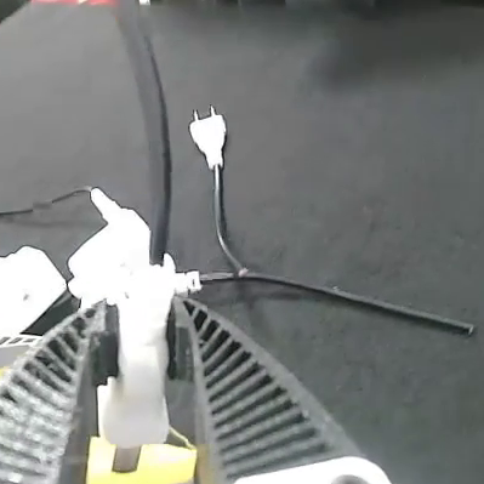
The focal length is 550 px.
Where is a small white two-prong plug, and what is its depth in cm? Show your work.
Location: (208, 131)
Endpoints: (192, 138), (225, 138)
Span in the image = 225 - 192 = 33 px
Physical span ~ 2.5 cm
Distance from the camera = focal length * physical span / span in the image = 550 * 2.5 / 33 = 41.7 cm
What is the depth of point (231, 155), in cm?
37.5
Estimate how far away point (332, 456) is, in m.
0.083
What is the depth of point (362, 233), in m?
0.295
